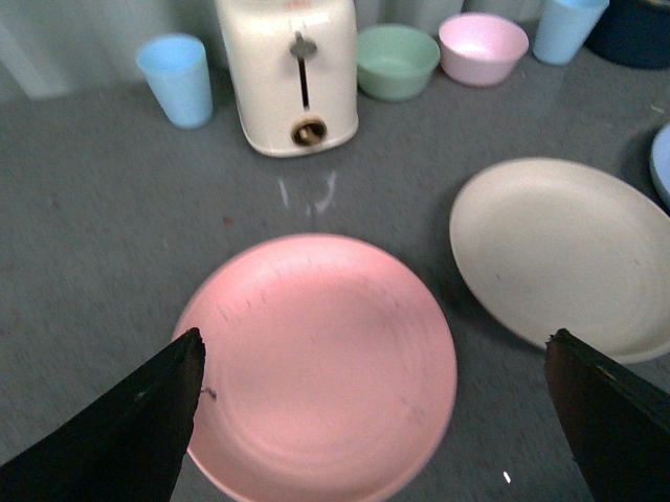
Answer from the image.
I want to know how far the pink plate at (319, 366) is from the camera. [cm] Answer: Somewhere near 34.8 centimetres.
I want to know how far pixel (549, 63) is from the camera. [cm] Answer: Somewhere near 59.7 centimetres.
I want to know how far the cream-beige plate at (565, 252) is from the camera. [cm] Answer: Somewhere near 40.5 centimetres.
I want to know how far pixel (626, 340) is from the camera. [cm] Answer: Somewhere near 35.0 centimetres.
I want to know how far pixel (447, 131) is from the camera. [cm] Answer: Somewhere near 51.6 centimetres.
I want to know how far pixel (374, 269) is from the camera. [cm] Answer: Somewhere near 38.6 centimetres.
